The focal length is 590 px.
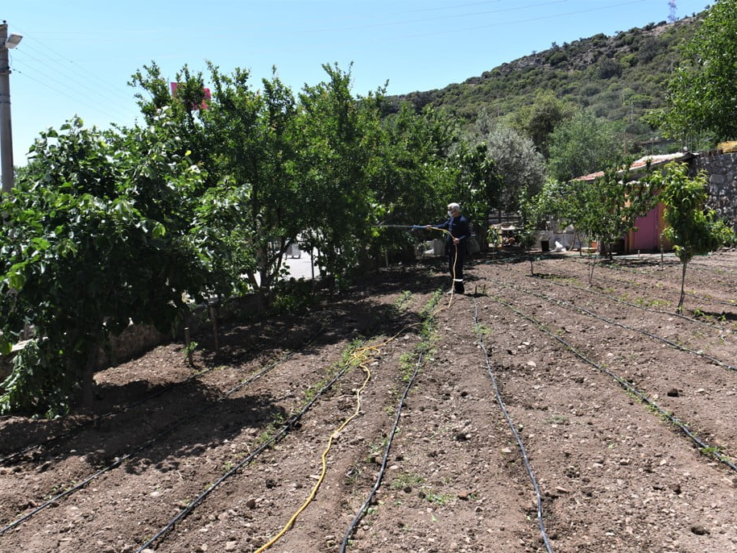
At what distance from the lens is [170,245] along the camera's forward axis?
597cm

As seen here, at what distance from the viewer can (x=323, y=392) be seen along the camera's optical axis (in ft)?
22.8

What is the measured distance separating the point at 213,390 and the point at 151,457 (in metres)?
2.01

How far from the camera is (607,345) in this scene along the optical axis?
815 cm

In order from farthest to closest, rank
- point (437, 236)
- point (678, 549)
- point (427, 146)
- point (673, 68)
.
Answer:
point (673, 68) > point (437, 236) > point (427, 146) > point (678, 549)

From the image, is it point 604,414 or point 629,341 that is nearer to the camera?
point 604,414

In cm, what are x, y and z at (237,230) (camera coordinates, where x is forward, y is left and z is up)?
(748, 168, 59)

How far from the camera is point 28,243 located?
5499 mm

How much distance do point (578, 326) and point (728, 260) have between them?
10286 mm

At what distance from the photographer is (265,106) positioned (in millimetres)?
10870

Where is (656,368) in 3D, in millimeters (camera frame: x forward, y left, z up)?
(6987, -3389, -1084)

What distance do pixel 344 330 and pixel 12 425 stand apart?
18.1 ft

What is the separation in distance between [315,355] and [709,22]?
2505cm

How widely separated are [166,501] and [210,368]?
12.7 ft

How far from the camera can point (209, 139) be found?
10.3 m

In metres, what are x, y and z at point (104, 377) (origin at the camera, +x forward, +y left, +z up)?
(7.69, 3.49, -1.33)

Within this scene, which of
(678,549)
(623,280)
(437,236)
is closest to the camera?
(678,549)

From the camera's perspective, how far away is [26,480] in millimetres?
4688

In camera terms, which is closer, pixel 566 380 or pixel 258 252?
pixel 566 380

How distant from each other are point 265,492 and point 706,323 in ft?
24.0

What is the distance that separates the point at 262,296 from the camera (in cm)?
1194

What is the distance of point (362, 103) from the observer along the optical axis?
15.1 metres

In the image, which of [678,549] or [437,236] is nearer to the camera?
[678,549]
